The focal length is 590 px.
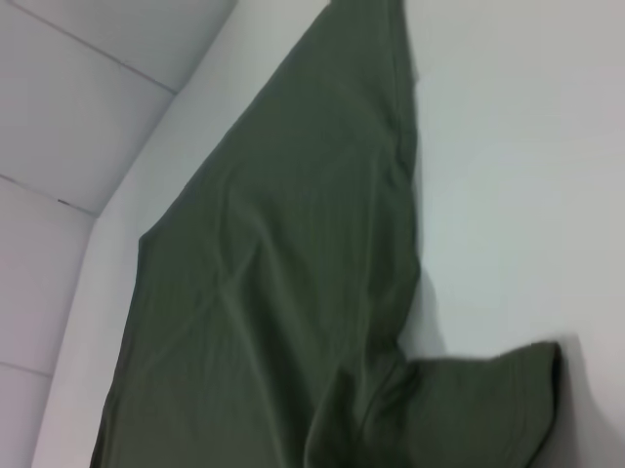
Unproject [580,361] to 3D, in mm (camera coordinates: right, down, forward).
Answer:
(99, 47, 226)

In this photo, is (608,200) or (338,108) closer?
(608,200)

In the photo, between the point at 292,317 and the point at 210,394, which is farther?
the point at 210,394

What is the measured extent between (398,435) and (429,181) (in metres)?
0.144

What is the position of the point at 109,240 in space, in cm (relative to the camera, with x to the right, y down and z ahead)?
(-37.1, 0.7, 106.0)

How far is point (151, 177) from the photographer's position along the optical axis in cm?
97.1

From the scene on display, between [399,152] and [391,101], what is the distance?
0.178 feet

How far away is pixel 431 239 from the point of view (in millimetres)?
325

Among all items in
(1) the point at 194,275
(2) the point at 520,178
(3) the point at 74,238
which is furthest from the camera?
(3) the point at 74,238

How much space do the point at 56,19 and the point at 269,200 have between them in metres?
0.641

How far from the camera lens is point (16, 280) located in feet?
3.593

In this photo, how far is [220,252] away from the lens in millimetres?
578

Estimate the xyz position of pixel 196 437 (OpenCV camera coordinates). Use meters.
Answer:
(-0.095, 0.158, 0.468)

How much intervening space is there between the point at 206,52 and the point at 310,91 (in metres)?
0.513

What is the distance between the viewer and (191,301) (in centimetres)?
59.3

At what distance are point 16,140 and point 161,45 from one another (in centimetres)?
35.8

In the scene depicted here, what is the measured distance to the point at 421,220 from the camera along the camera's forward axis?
1.111 feet

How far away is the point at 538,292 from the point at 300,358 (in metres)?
0.174

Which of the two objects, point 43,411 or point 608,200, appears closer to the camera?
point 608,200

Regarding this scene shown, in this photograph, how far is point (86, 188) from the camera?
121.3 centimetres

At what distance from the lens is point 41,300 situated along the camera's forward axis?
43.63 inches

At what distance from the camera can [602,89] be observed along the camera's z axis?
0.874ft

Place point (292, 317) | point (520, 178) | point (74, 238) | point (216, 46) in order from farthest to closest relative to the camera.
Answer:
point (74, 238)
point (216, 46)
point (292, 317)
point (520, 178)
